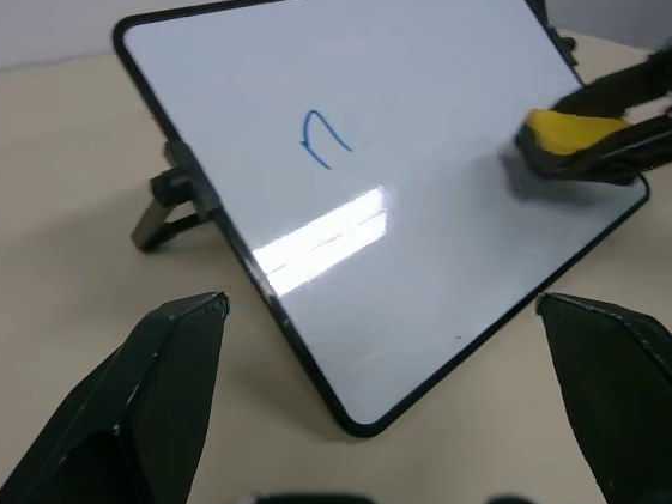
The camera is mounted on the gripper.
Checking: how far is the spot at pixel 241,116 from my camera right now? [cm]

Its depth is about 21 cm.

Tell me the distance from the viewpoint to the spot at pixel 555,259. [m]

0.26 m or so.

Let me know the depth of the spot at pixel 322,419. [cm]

21 cm from the camera.

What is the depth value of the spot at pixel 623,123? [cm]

About 25 cm from the camera.

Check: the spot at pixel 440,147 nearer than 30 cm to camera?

Yes.

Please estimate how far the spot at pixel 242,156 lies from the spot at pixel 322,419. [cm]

Looks like 12 cm.

